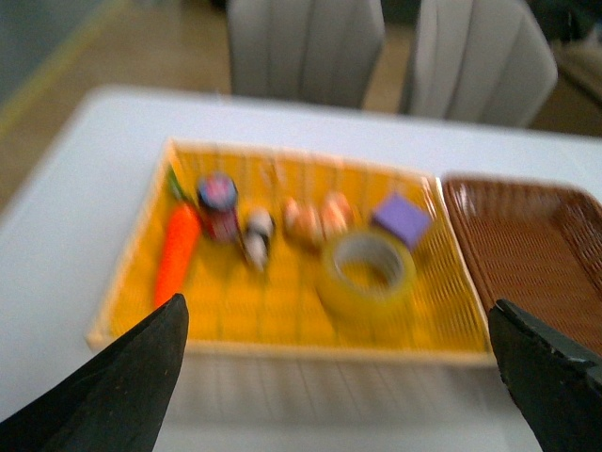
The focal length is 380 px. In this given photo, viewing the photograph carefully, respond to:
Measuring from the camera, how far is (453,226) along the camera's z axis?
0.49 metres

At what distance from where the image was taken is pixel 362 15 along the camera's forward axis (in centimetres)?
93.7

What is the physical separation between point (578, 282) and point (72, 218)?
687 mm

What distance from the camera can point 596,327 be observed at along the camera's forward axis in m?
0.45

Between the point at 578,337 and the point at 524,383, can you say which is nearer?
the point at 524,383

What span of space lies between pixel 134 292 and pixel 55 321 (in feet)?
0.35

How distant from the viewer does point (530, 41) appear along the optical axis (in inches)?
38.87

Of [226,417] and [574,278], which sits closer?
[226,417]

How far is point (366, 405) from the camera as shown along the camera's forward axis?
1.222 ft

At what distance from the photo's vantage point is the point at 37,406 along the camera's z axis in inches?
2.47

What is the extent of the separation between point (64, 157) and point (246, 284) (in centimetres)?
37.8

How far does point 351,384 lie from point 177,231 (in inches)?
10.10

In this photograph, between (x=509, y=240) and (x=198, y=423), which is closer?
(x=198, y=423)

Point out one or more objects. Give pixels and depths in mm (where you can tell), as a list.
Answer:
- tray (283, 349)
- tape (367, 271): 479 mm

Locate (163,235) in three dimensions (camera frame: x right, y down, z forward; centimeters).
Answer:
(-16.1, 0.5, 44.1)

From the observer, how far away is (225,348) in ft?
1.10

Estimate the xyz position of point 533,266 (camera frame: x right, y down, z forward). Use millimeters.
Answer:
(322, 49, 514)

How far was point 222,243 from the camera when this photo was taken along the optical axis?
1.562 ft
